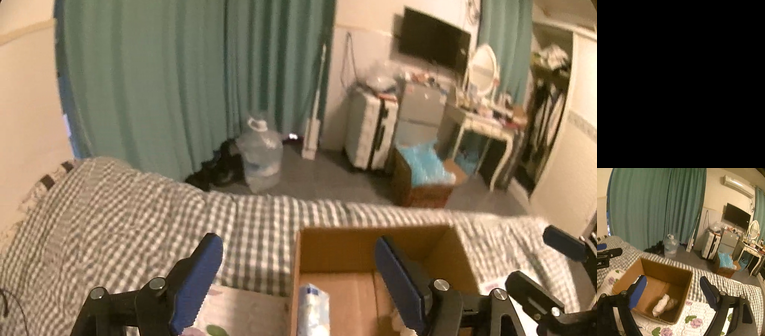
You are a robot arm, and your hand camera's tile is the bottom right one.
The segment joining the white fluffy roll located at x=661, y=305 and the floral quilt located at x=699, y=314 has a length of 15.8 cm.
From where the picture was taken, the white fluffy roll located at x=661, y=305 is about 20.6 cm away.
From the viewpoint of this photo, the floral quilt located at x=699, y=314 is 23.7 cm away.
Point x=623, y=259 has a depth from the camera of 41.0 cm.
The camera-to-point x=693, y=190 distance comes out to 154.4 cm.
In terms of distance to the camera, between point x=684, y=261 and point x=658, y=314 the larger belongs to point x=684, y=261.
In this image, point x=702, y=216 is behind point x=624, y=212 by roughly 97.6 cm.
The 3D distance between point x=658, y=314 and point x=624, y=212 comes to 117.6 cm.
